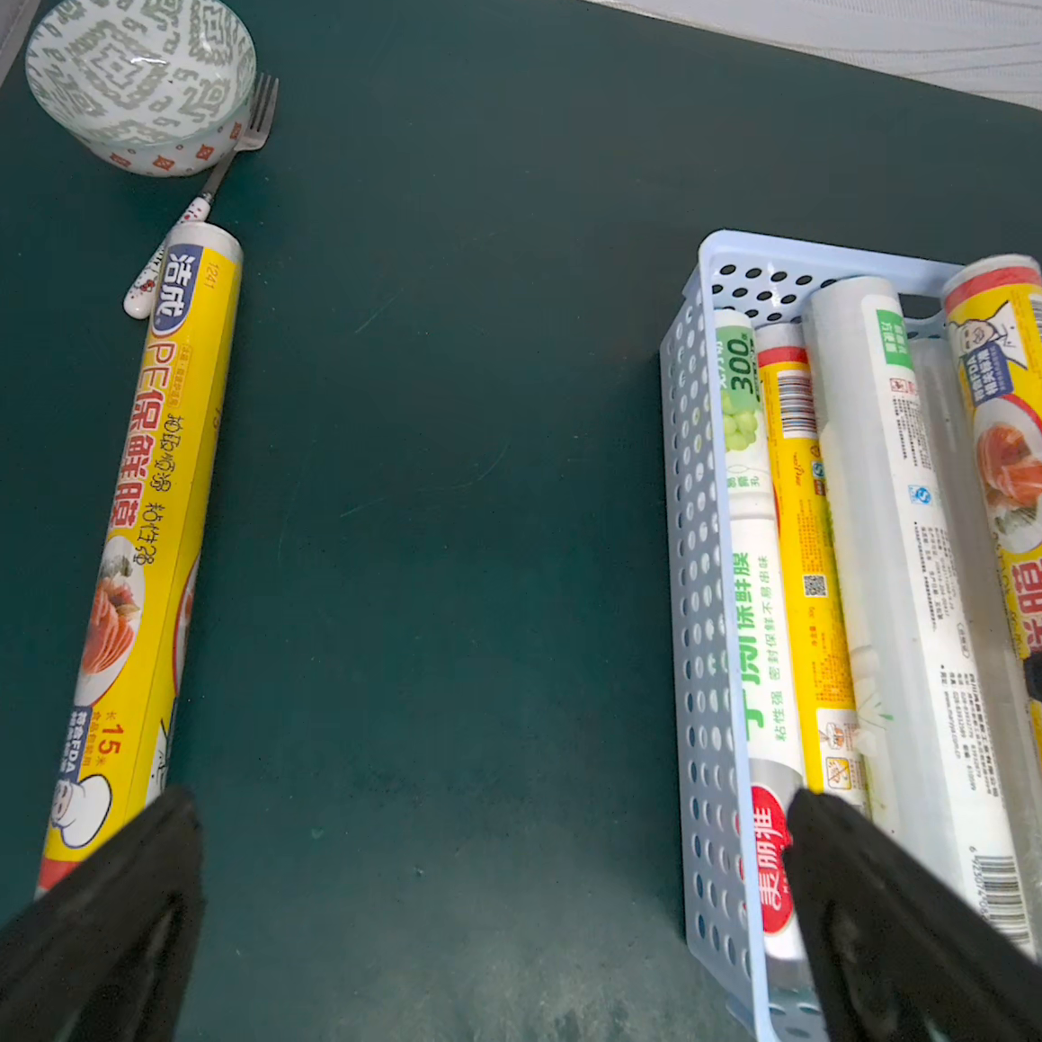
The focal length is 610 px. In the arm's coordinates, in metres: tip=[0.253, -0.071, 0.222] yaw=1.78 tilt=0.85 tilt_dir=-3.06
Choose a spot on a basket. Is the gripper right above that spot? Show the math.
Basket: pixel (755, 275)
Going straight down, the gripper lands at: (443, 764)
Error right in the picture ≈ 0.160 m
Error up in the picture ≈ 0.234 m
Picture right, in the arm's axes = (cos(yaw), sin(yaw)) = (cos(1.78), sin(1.78)) = (-0.208, 0.978)
Picture up, in the arm's axes = (-sin(yaw), cos(yaw)) = (-0.978, -0.208)
Move = error right × picture right + error up × picture up = 0.160 × (-0.208, 0.978) + 0.234 × (-0.978, -0.208) = (-0.262, 0.108) m
Goal = tip + move = (0.253, -0.071) + (-0.262, 0.108) = (-0.009, 0.037) m
Length of the move = √((-0.262)² + 0.108²) = 0.283 m
Lined up (within 0.02 m)? 0.283 ≥ 0.02, so no
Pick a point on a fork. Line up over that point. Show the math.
Fork: pixel (138, 302)
Going straight down, the gripper lands at: (443, 764)
Error right in the picture ≈ -0.179 m
Error up in the picture ≈ 0.223 m
Picture right, in the arm's axes = (cos(yaw), sin(yaw)) = (cos(1.78), sin(1.78)) = (-0.208, 0.978)
Picture up, in the arm's axes = (-sin(yaw), cos(yaw)) = (-0.978, -0.208)
Move = error right × picture right + error up × picture up = -0.179 × (-0.208, 0.978) + 0.223 × (-0.978, -0.208) = (-0.181, -0.221) m
Goal = tip + move = (0.253, -0.071) + (-0.181, -0.221) = (0.072, -0.292) m
Length of the move = √((-0.181)² + (-0.221)²) = 0.286 m
Already lined up (within 0.02 m)? 0.286 ≥ 0.02, so no
